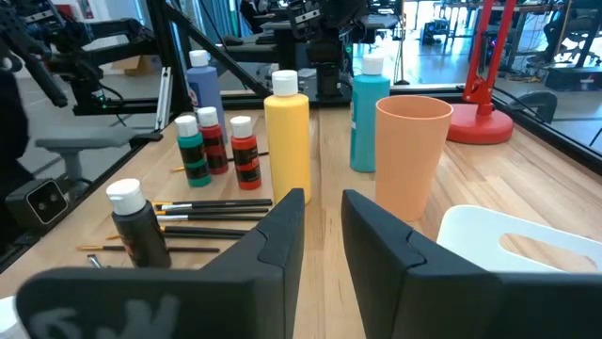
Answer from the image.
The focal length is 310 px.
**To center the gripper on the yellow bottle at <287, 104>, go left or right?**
Left.

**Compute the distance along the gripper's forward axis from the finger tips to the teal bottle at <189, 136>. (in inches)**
About 11.9 inches.

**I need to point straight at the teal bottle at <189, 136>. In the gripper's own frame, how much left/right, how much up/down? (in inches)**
6.2 inches left, 1.7 inches down.

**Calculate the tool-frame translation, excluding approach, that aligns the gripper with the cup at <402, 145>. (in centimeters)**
9.2 centimeters right, 2.8 centimeters down.

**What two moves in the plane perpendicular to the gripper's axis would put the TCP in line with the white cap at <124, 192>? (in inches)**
6.2 inches left, 2.0 inches down.

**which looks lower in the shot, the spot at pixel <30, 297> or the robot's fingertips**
The spot at pixel <30, 297>.

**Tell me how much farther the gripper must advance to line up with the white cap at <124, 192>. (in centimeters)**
About 13.7 centimeters.

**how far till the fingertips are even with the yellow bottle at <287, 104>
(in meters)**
About 0.229 meters.

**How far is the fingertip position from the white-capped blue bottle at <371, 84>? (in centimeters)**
About 32.0 centimeters.

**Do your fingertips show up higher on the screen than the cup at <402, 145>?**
No.

